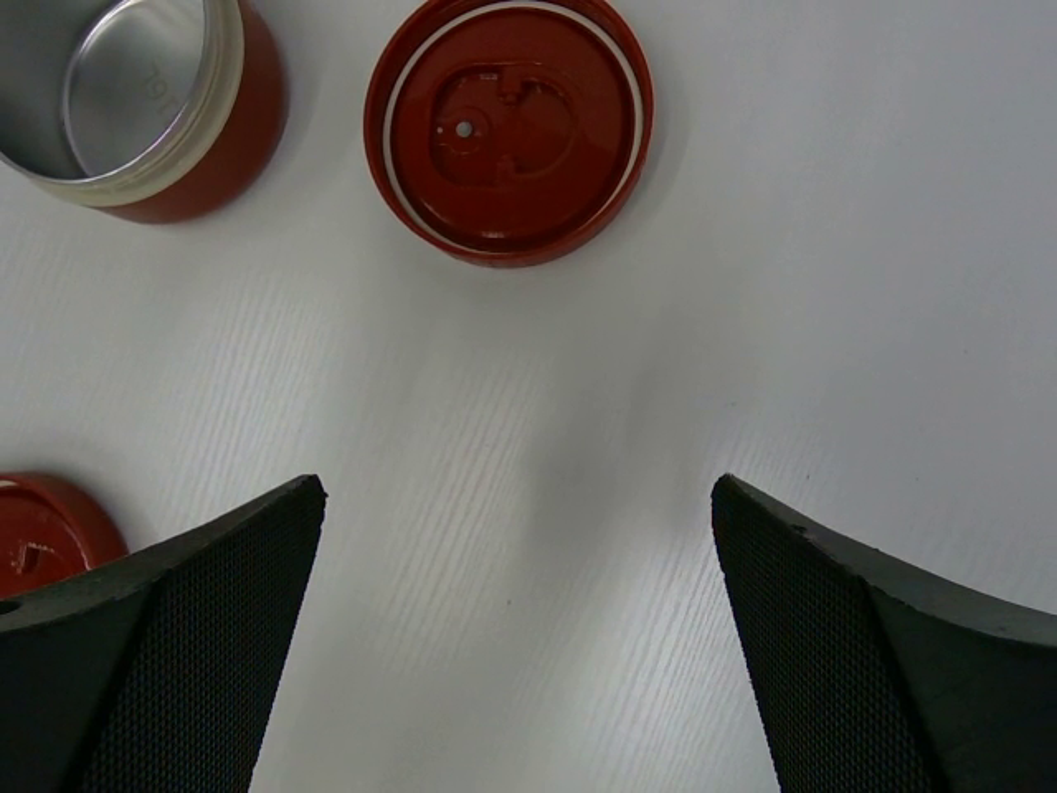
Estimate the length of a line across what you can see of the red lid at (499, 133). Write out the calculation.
True size ≈ 11.7 cm
Endpoints: (365, 133), (649, 133)
Size in the image = 649 - 365 = 284 px
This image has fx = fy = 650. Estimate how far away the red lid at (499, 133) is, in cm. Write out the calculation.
Distance = focal length * true size / size in the image = 650 * 11.7 / 284 = 26.8 cm
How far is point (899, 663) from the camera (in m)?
0.077
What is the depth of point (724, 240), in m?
0.260
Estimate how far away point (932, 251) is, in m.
0.248
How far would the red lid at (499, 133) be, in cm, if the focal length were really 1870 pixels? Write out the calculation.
Distance = focal length * true size / size in the image = 1870 * 11.7 / 284 = 77.0 cm
